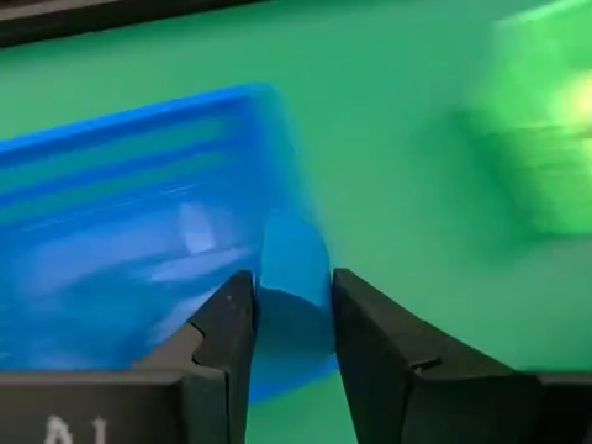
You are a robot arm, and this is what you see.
* **fingertip proximity the blue tray at 67,234 or the blue block at 295,286:** the blue block
